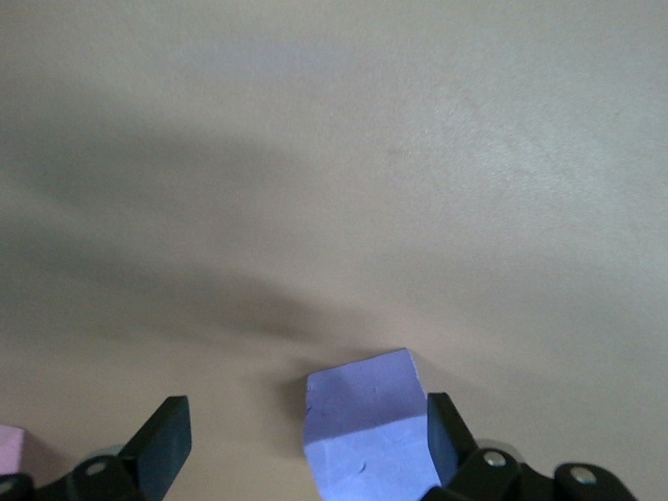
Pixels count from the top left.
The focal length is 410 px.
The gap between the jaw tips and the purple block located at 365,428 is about three centimetres.
